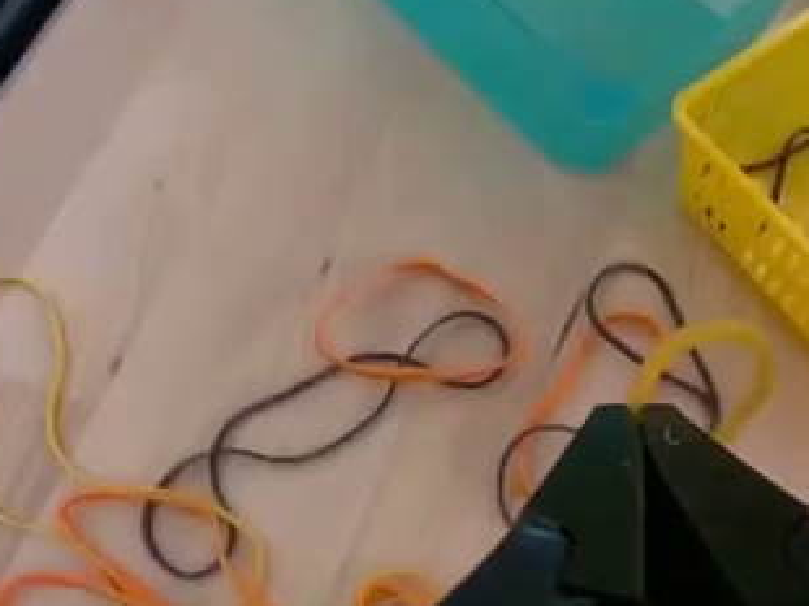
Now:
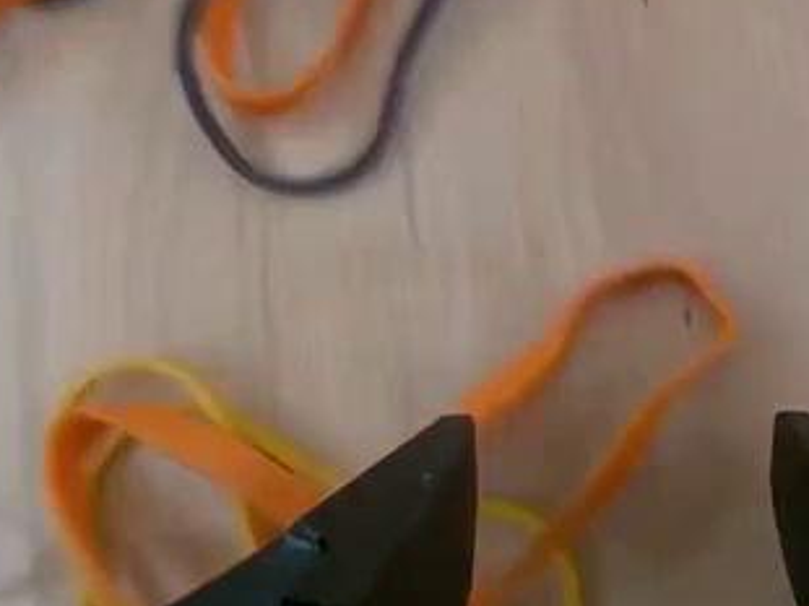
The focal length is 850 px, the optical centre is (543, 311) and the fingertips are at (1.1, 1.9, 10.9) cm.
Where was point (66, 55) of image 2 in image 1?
[442, 412]
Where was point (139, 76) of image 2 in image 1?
[471, 440]
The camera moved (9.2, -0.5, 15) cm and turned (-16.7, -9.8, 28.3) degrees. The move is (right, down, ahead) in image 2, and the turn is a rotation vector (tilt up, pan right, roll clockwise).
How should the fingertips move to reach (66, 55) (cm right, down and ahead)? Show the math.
Same point in image 1: (442, 412)
Lens distortion: small
Without the rotation = (442, 412) rotated by (16.7, 9.8, -28.3) degrees = (582, 172)
Disparity in x = 582 − 66 = 516 px
Pixels from centre = 582 − 543 = 39 px
Depth = (focal length × move right − pixels from centre × move ahead) ÷ disparity = (850 × 9.2 − 39 × 15) ÷ 516 = (7820 − 585) ÷ 516 = 7235 ÷ 516 = 14.0 cm
Right of the camera = (x − centre x) × depth ÷ focal length = (66 − 543) × 14.0 ÷ 850 = -7.9 cm
Down from the camera = (y − centre y) × depth ÷ focal length = (55 − 311) × 14.0 ÷ 850 = -4.2 cm
From the fingertips = (right, down, depth) − fingertips = (-7.9, -4.2, 14.0) − (1.1, 1.9, 10.9) = (-9.0, -6.1, 3.1) cm
Is that point where the fingertips would close? no
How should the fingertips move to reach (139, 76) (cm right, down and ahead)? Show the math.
Same point in image 1: (471, 440)
Lens distortion: small
Without the rotation = (471, 440) rotated by (16.7, 9.8, -28.3) degrees = (621, 183)
Disparity in x = 621 − 139 = 482 px
Pixels from centre = 621 − 543 = 78 px
Depth = (focal length × move right − pixels from centre × move ahead) ÷ disparity = (850 × 9.2 − 78 × 15) ÷ 482 = (7820 − 1170) ÷ 482 = 6650 ÷ 482 = 13.8 cm
Right of the camera = (x − centre x) × depth ÷ focal length = (139 − 543) × 13.8 ÷ 850 = -6.6 cm
Down from the camera = (y − centre y) × depth ÷ focal length = (76 − 311) × 13.8 ÷ 850 = -3.8 cm
From the fingertips = (right, down, depth) − fingertips = (-6.6, -3.8, 13.8) − (1.1, 1.9, 10.9) = (-7.7, -5.7, 2.9) cm
Is that point where the fingertips would close? no
